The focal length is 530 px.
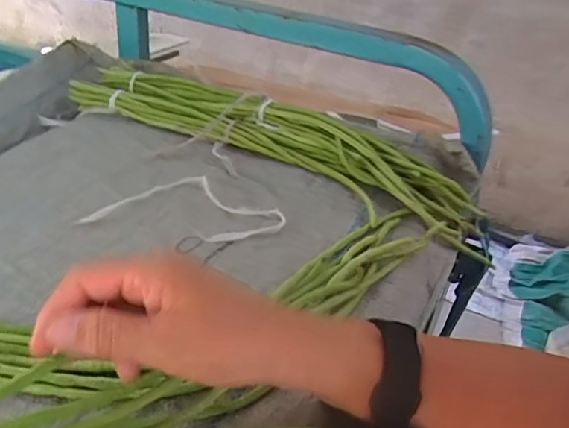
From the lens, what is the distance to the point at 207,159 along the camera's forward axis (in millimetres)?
584

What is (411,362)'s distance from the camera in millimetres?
293

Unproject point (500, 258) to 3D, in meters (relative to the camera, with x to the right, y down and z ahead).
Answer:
(0.766, 0.157, 1.909)

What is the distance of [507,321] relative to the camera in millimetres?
1691

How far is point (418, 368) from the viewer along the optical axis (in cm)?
29.2

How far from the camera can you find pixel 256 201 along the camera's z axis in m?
0.52

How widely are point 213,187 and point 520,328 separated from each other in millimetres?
1439

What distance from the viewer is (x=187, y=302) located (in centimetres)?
25.8

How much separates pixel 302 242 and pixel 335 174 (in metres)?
0.12

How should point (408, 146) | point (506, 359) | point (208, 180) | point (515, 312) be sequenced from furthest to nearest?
point (515, 312) > point (408, 146) > point (208, 180) > point (506, 359)

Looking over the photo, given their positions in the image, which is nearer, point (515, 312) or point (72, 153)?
point (72, 153)

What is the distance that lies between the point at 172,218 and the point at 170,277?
232mm

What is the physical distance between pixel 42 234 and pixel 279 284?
0.704 feet

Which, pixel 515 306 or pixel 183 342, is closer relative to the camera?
pixel 183 342

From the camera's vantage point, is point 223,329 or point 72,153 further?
point 72,153

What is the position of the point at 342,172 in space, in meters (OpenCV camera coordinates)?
(0.061, -0.043, 0.562)

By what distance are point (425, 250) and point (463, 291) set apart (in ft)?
0.72

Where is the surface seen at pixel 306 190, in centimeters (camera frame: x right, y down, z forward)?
(2.3, -2.4, 55.7)

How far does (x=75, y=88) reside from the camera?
0.68 meters

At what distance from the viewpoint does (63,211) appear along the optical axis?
48.9 centimetres

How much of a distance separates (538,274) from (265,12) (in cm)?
155.3

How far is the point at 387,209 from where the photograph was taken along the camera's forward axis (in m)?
0.52

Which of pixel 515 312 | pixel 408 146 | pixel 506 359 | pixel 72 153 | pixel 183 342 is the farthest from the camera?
pixel 515 312
